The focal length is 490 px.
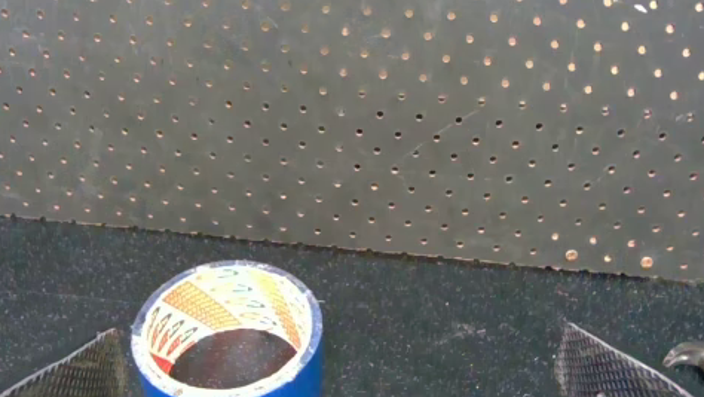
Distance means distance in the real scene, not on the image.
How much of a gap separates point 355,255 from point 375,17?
165 millimetres

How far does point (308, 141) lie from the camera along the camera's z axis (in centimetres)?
33.1

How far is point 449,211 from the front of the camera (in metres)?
0.339

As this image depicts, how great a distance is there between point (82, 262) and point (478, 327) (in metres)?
0.275

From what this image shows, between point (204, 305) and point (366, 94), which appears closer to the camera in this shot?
point (204, 305)

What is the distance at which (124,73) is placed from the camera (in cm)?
32.6

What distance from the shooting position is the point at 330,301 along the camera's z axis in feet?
1.045

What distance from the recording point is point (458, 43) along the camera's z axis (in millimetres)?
295

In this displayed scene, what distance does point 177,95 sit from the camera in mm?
328

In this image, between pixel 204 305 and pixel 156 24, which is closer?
pixel 204 305

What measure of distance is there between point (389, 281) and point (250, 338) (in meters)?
0.101

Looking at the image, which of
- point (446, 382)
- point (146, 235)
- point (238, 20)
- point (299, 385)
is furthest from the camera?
point (146, 235)

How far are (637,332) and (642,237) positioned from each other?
65 mm

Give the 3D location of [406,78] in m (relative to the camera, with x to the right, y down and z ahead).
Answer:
(0.034, -0.076, 0.306)

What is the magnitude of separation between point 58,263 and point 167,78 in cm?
15.3

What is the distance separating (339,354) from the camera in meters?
0.282

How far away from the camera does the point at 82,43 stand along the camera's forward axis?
1.055 feet

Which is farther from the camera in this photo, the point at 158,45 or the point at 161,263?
the point at 161,263

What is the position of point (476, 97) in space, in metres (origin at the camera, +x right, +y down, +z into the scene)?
(0.078, -0.064, 0.306)

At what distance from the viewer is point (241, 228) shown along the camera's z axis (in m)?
0.363

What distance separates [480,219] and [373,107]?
107mm

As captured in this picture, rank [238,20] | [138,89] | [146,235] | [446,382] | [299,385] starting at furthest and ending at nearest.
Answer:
[146,235]
[138,89]
[238,20]
[446,382]
[299,385]

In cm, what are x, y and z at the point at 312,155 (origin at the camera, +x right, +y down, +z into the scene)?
(-2.7, -3.0, 33.4)
